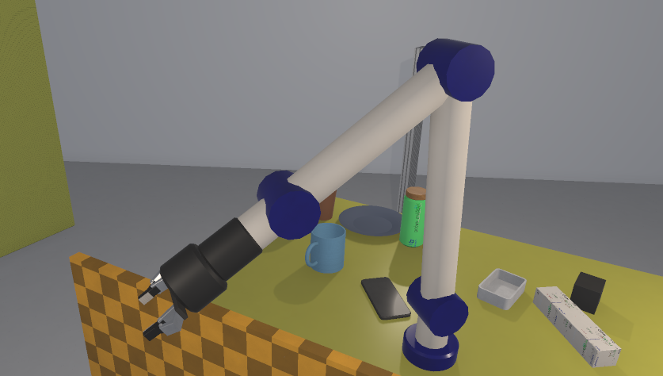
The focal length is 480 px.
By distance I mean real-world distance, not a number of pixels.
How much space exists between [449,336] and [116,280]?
1.944ft

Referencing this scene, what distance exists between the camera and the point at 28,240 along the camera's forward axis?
242.3 cm

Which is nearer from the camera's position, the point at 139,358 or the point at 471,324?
the point at 139,358

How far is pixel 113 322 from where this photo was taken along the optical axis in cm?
84.3

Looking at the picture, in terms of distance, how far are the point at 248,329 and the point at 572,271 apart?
868 mm

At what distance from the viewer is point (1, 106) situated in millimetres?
2172

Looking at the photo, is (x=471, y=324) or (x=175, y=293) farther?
(x=471, y=324)

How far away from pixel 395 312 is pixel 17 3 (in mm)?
2200

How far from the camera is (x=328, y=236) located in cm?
117.6

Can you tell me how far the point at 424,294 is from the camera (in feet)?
2.698

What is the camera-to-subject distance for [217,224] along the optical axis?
2741mm

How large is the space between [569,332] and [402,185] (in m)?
1.684

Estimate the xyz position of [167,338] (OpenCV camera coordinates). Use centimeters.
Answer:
(-26.8, 24.5, 78.5)

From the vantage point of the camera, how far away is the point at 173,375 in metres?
0.813

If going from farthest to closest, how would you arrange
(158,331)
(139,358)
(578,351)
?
(578,351) → (139,358) → (158,331)

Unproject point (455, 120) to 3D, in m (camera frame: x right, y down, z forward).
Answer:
(0.176, -0.096, 0.683)

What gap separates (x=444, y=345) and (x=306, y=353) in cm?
32.0

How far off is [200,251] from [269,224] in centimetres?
10.1

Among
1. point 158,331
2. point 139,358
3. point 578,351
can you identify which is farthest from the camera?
point 578,351

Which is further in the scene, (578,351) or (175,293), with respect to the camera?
(578,351)

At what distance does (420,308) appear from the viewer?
828mm

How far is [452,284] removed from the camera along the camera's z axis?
2.643 feet

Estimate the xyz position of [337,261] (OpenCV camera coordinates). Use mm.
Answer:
(13, 171, 1120)
